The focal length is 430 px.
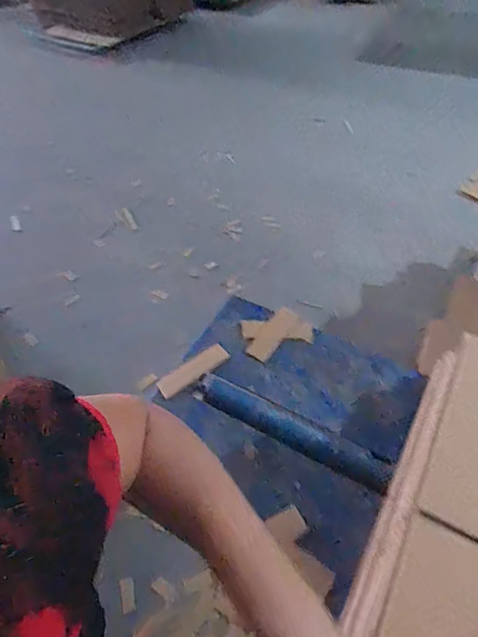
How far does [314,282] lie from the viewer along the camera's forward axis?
6.818 feet

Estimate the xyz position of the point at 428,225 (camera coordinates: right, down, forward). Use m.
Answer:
(0.947, -0.468, 2.130)

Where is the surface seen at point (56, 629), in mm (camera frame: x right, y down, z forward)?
(-84, 143, 196)

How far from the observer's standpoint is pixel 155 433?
1.125 ft

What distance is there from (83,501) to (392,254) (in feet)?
6.960

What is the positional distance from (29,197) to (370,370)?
0.540 m

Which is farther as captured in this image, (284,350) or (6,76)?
(284,350)

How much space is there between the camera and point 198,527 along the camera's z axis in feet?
1.069

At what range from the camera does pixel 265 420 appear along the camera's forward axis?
2.148ft

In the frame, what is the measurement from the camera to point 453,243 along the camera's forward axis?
2098 mm

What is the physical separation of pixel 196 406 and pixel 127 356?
0.170 metres

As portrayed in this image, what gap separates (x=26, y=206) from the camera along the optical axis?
45.5 cm

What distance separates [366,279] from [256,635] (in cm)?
190.4

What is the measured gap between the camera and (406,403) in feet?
2.103

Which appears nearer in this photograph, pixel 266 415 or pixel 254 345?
pixel 266 415

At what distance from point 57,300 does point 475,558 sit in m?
0.584

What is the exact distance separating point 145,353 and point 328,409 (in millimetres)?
334

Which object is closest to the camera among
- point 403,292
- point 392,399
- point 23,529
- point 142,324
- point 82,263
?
point 23,529

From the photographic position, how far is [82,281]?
60.8 cm

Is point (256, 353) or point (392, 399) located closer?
point (392, 399)

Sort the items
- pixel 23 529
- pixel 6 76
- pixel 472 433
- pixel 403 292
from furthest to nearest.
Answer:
pixel 403 292
pixel 472 433
pixel 6 76
pixel 23 529

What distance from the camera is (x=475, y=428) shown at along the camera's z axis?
1.447ft

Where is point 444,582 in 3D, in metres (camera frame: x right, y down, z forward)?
(0.170, 0.218, 0.351)
